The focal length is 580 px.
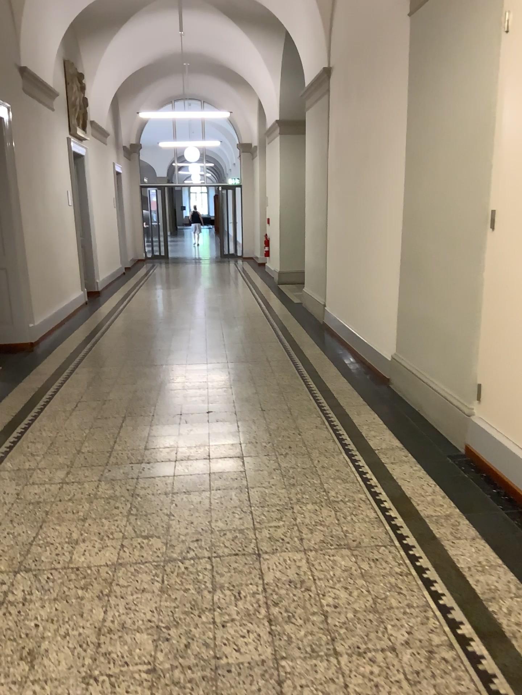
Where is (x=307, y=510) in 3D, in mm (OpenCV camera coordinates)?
(222, 814, 2844)

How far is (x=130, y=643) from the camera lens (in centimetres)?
199

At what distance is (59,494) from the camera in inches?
119

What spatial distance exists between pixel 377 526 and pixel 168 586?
3.29 ft

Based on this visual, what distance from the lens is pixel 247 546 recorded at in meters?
2.55

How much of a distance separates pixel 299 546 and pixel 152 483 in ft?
3.18

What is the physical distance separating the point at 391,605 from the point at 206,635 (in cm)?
69

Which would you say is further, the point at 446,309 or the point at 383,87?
the point at 383,87

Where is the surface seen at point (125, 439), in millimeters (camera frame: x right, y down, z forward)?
(-885, 610, 3730)

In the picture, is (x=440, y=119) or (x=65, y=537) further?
(x=440, y=119)

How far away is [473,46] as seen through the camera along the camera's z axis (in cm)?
322

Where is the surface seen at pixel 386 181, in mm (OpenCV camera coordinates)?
(1016, -1343, 4734)

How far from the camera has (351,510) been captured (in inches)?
112

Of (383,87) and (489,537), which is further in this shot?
(383,87)

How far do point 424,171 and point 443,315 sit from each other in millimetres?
1054

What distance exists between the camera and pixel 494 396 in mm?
3207

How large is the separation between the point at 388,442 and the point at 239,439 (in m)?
0.95

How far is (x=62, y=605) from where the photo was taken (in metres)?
2.18

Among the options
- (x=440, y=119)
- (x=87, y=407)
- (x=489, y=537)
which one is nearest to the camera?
(x=489, y=537)

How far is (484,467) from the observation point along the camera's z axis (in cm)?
325

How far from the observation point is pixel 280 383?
16.0 ft

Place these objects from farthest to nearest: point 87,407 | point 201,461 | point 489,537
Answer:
1. point 87,407
2. point 201,461
3. point 489,537

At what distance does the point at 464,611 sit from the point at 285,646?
0.69 m
